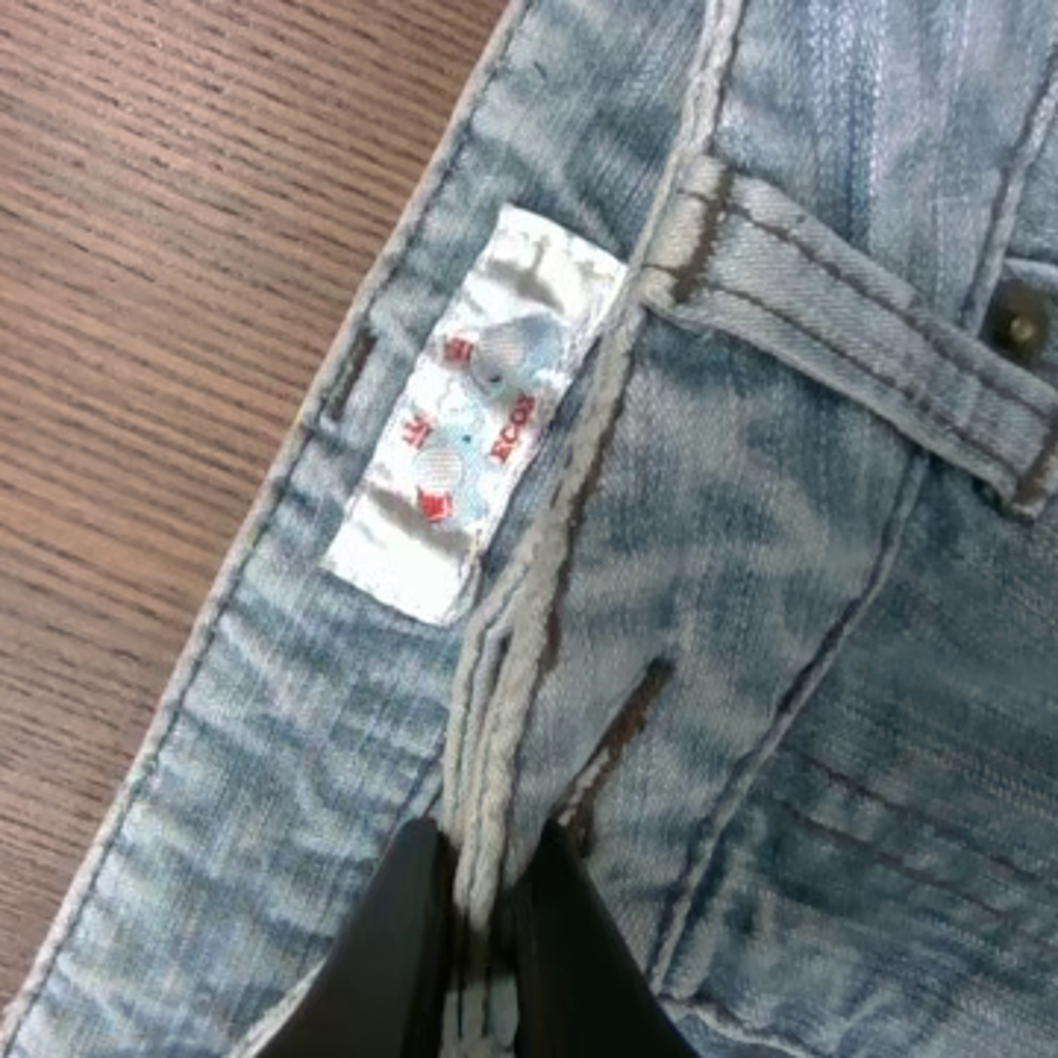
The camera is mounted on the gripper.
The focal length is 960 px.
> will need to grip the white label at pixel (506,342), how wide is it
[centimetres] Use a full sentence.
A grasp on the white label at pixel (506,342) requires a jaw opening of about 1.9 cm.
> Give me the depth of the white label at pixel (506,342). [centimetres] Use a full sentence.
The range from the camera to the white label at pixel (506,342) is 12.1 cm.
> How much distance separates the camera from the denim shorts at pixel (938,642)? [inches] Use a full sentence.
The z-distance from the camera to the denim shorts at pixel (938,642) is 5.0 in.
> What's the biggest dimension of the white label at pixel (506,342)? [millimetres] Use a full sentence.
The overall length of the white label at pixel (506,342) works out to 53 mm.
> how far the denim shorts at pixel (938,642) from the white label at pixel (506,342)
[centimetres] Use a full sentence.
Taking depth into account, the denim shorts at pixel (938,642) and the white label at pixel (506,342) are 7.0 cm apart.
